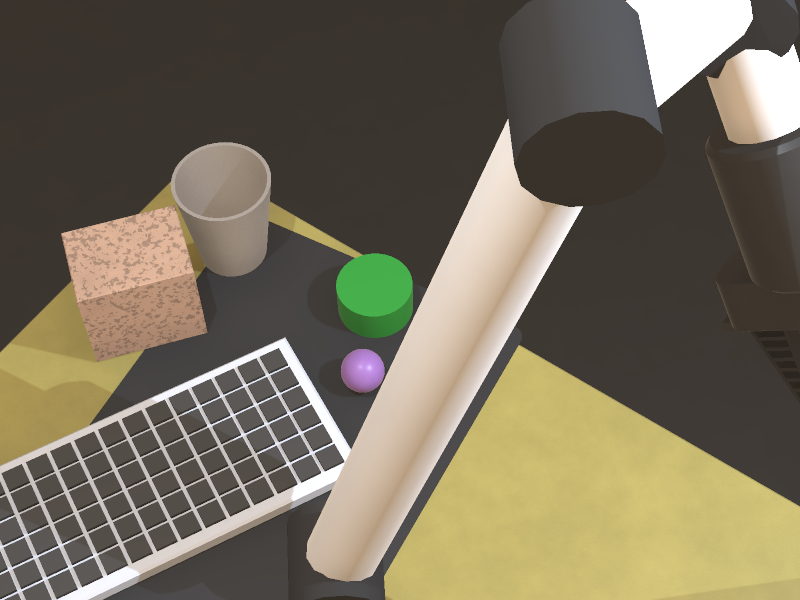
The spot at pixel (x=124, y=207) sits 207.0 cm from the camera.
The cup at (x=223, y=194) is at a depth of 127.0 cm.
Relative to the camera, the cap at (x=375, y=295) sits at a depth of 122.0 cm.
The cup at (x=223, y=194) lies at a distance from the cap at (x=375, y=295) of about 15.6 cm.
The estimated depth of the keyboard at (x=166, y=479) from the camera is 115.0 cm.
